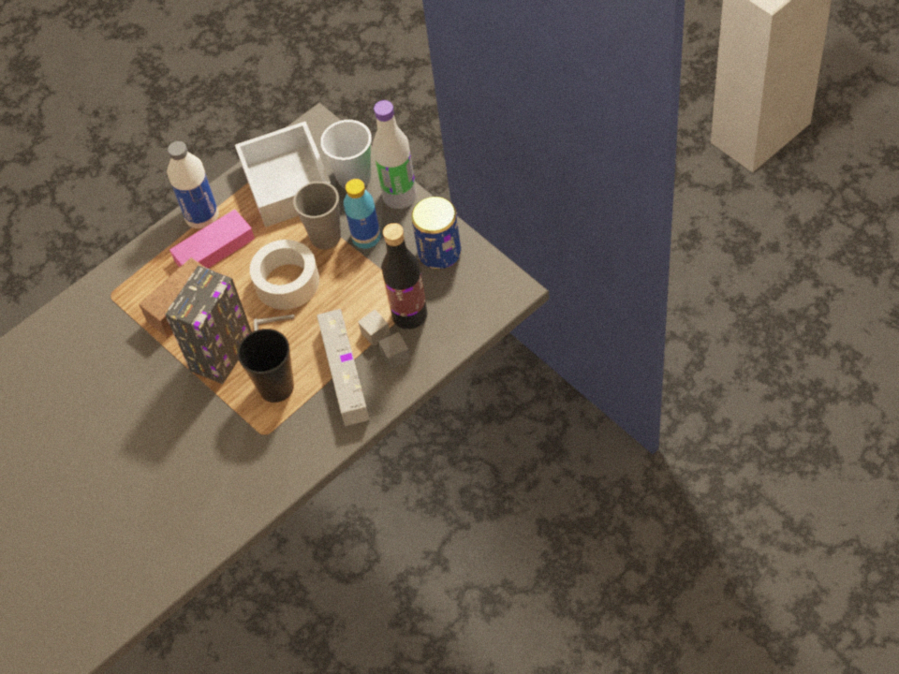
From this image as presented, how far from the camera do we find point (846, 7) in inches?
160.27

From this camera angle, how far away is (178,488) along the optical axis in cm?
242.3

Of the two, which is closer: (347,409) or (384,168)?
(347,409)

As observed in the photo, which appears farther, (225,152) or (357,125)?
(225,152)

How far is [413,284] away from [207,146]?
1.711 meters

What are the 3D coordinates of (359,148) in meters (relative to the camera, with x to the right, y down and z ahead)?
(-0.158, -0.329, 2.703)

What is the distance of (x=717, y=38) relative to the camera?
4050mm

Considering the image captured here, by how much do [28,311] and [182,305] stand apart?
151.0 cm

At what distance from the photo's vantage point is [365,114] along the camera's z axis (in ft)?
13.177

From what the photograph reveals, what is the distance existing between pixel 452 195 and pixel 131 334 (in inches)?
38.88

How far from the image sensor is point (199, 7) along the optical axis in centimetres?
427.4

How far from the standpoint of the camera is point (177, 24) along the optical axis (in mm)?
4247

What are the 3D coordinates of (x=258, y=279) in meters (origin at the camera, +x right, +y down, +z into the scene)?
(-0.315, -0.095, 2.563)

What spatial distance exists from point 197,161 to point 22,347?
0.427 meters

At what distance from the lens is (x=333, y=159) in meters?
2.625

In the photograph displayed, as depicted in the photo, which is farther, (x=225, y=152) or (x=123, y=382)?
(x=225, y=152)

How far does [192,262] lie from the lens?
8.479 ft
